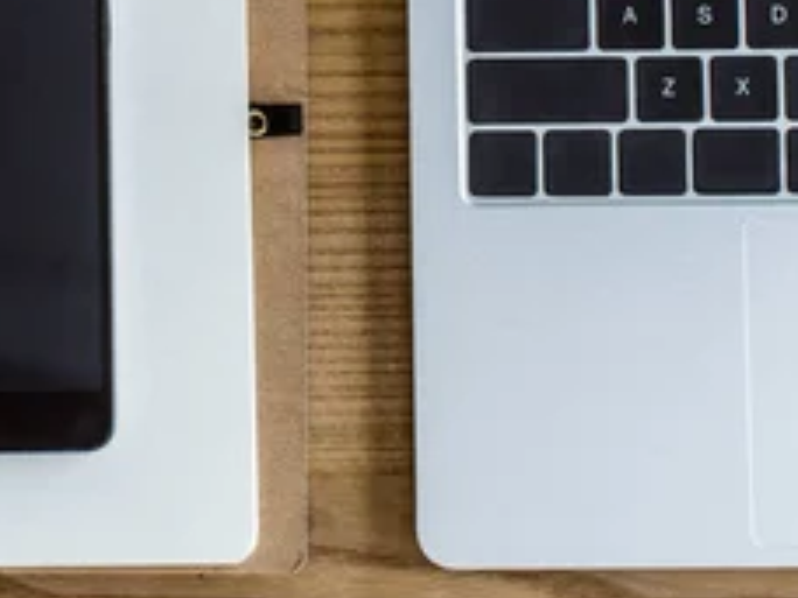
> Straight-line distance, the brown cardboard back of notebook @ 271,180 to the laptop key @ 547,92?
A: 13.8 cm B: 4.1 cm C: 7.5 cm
C
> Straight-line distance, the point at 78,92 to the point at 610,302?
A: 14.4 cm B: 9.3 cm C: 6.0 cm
A
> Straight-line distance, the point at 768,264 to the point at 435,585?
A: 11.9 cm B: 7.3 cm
A
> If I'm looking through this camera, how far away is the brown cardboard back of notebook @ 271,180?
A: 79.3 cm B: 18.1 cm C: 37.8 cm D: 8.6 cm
A
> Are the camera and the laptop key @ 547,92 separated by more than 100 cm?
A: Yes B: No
B
